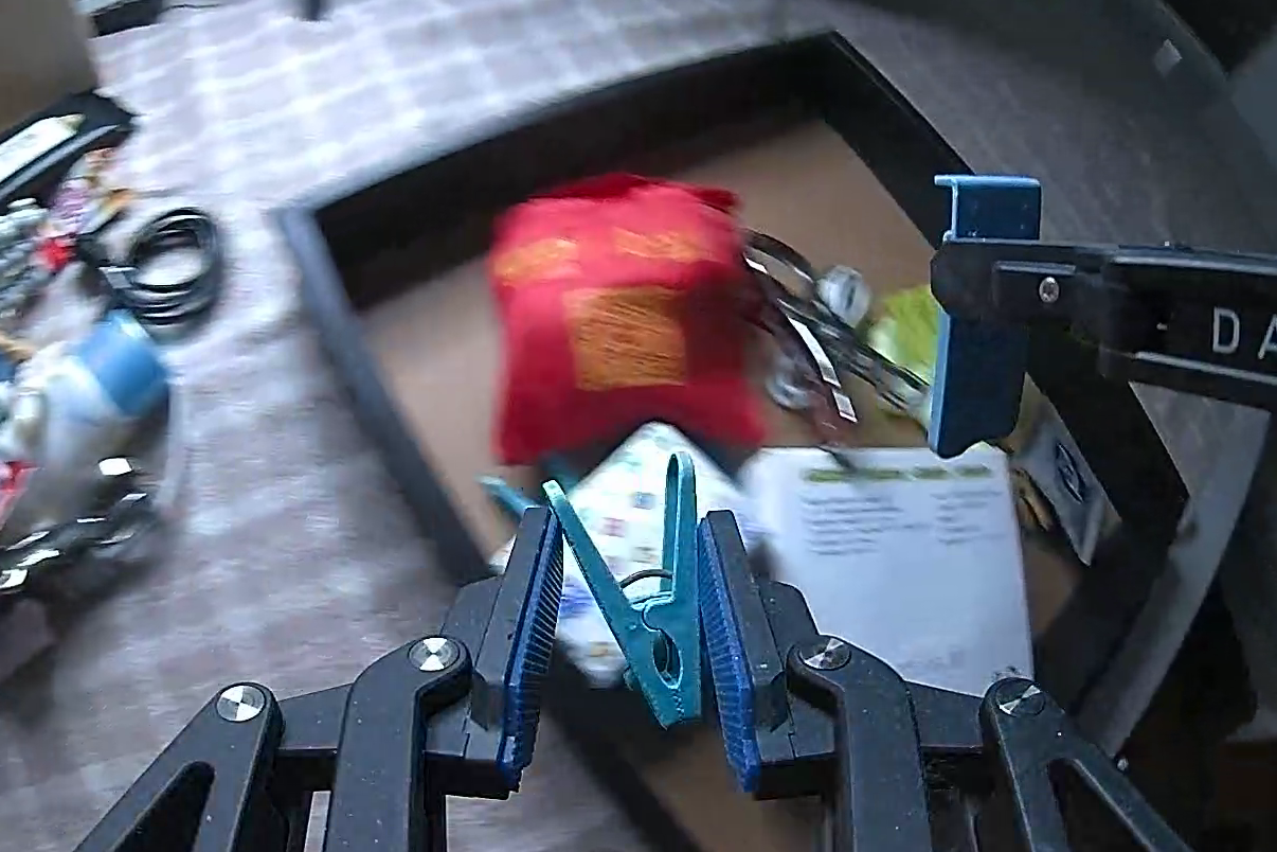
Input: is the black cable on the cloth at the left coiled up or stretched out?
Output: coiled up
Input: How wide do my fingers need to spread to hold the red pouch at (x=630, y=318)?
Output: 4.3in.
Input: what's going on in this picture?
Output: a black gripper with blue pads holds a teal clothespin over a dark-rimmed tray of assorted items, with more clutter on the checkered cloth to the left.
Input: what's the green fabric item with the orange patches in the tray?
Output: the fabric item with orange patches is actually red, and it looks like a pouch or small bag.
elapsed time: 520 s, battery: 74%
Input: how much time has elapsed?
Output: 520 s
